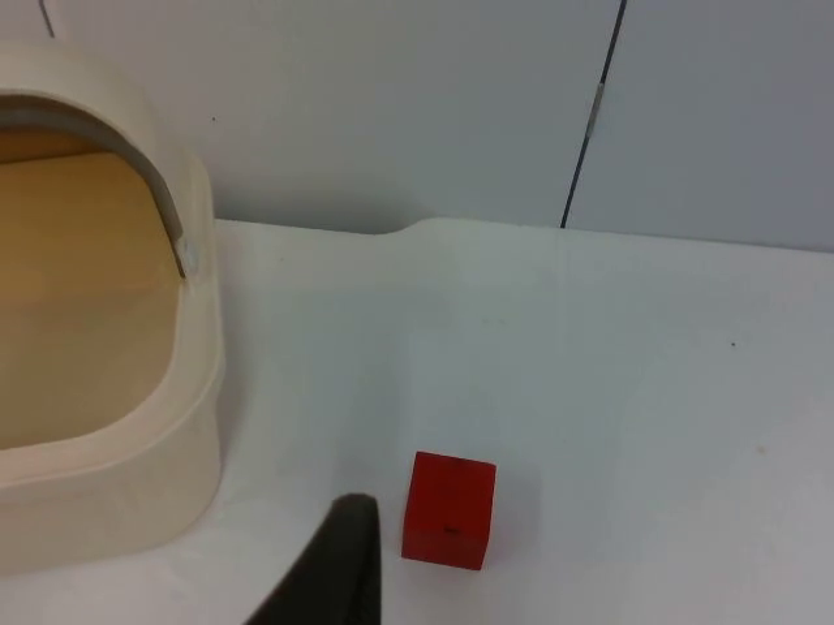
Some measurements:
Work out how far the red block is from the camera's viewpoint. Tell me briefly. Looks like 46.3 centimeters.
How wide must the gripper open to fit around the red block? Answer in a sentence. I'd say 5.0 centimeters.
